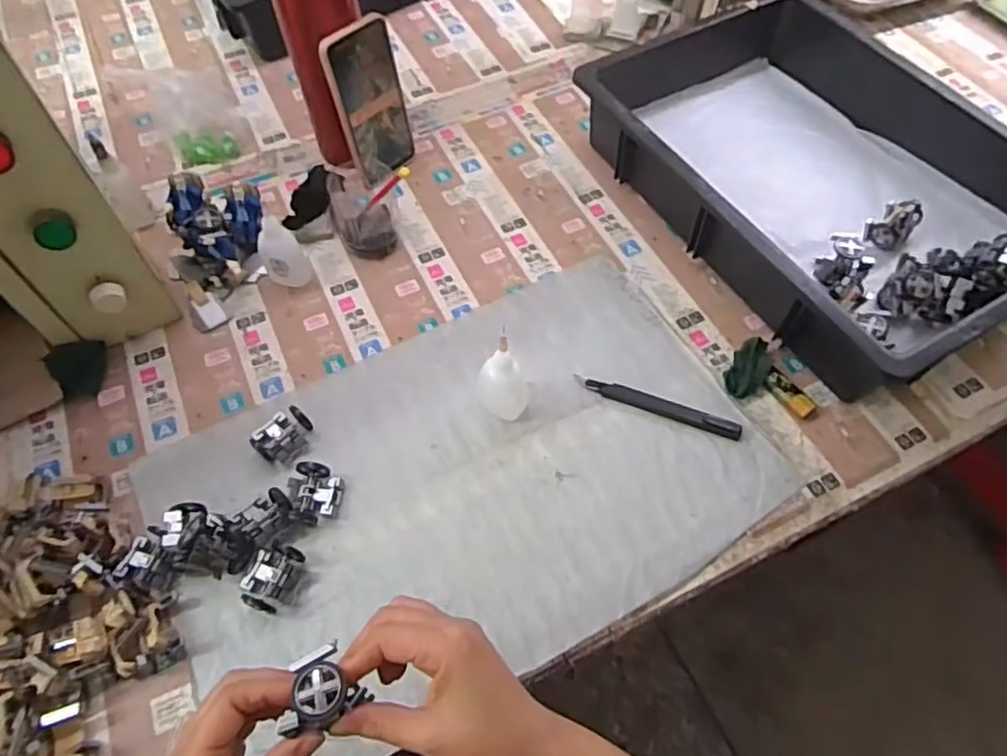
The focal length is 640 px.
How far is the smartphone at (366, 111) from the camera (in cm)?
66.6
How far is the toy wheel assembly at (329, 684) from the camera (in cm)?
33.0
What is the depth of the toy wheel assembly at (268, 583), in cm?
48.7
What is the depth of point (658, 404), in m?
0.565
